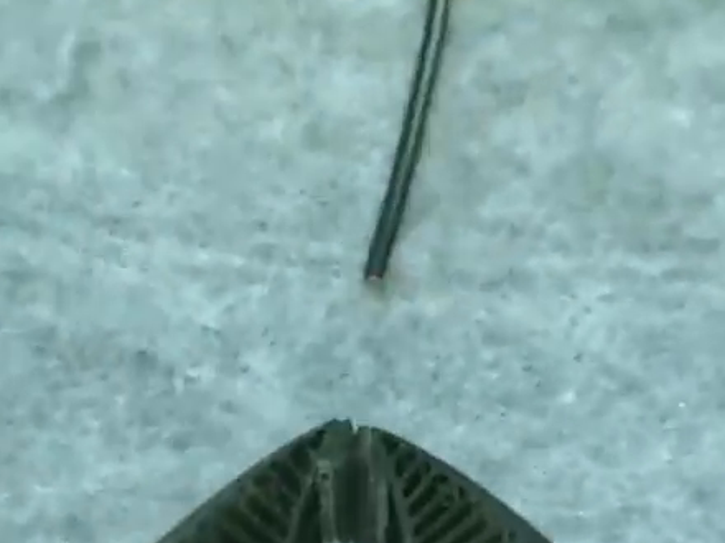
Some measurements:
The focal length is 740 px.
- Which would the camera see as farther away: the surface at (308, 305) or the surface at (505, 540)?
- the surface at (308, 305)
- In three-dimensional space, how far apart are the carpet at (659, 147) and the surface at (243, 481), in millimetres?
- 90 millimetres
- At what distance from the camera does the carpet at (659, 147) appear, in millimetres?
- 130 millimetres
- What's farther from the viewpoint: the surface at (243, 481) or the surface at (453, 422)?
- the surface at (453, 422)
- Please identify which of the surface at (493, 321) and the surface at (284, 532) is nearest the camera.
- the surface at (284, 532)
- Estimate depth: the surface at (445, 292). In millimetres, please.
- 133 millimetres
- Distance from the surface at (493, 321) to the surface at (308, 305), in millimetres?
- 34 millimetres
